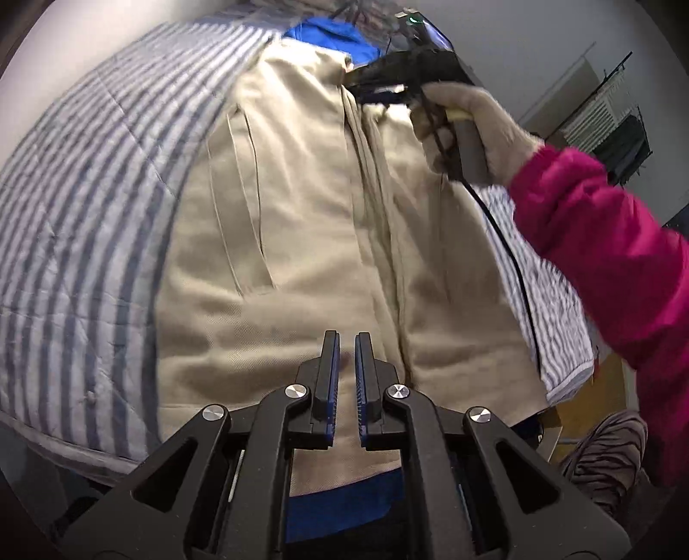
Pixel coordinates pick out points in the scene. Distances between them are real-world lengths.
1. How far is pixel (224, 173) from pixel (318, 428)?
15.2 centimeters
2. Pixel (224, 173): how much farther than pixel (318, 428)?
7.8 centimeters
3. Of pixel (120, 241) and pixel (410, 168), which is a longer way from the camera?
pixel (410, 168)
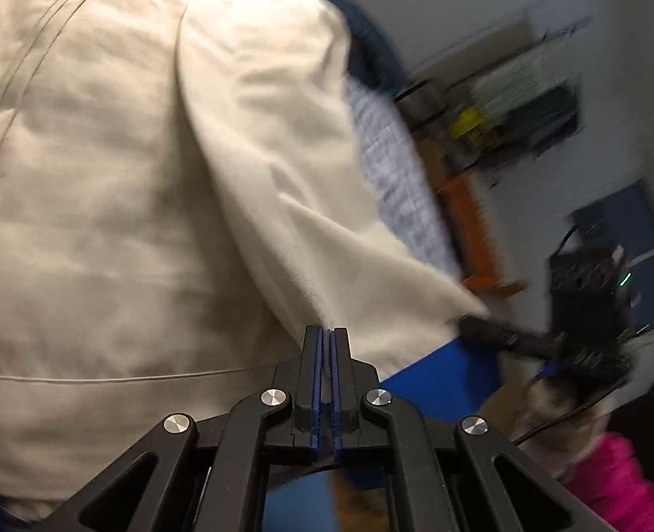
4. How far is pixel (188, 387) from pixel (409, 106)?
253.7 centimeters
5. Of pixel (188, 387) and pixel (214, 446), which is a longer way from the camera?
pixel (188, 387)
